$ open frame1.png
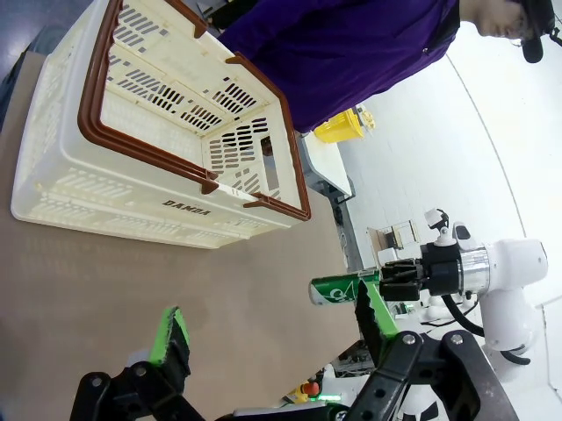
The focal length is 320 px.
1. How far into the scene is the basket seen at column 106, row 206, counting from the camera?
0.3 m
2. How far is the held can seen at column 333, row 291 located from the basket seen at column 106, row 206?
0.4 m
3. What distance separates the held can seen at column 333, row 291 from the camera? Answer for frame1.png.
0.6 m
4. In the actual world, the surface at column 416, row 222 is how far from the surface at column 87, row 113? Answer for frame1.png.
4.6 m
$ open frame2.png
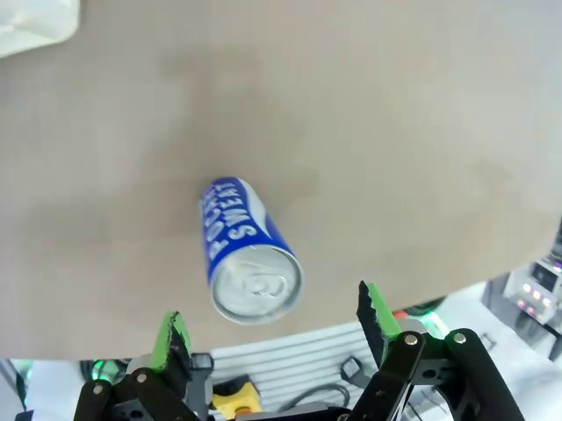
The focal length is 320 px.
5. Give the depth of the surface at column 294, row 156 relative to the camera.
0.3 m
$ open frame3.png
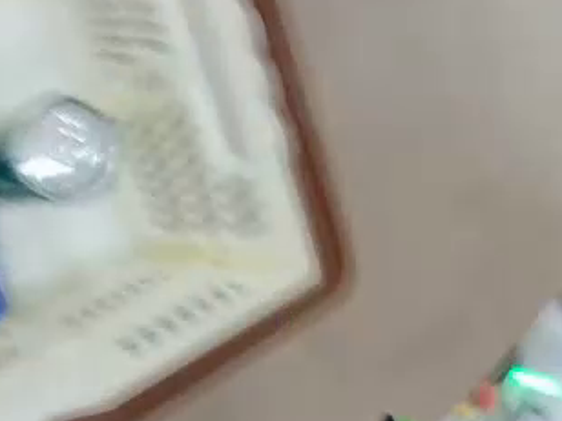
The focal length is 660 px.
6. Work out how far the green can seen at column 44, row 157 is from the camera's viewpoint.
0.3 m
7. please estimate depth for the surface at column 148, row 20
0.3 m
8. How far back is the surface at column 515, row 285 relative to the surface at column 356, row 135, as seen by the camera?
0.2 m
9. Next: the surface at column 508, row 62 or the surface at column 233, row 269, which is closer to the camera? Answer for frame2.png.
The surface at column 233, row 269
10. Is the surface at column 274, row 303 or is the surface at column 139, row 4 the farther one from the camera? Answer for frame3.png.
The surface at column 139, row 4
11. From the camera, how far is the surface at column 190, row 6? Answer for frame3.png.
0.3 m
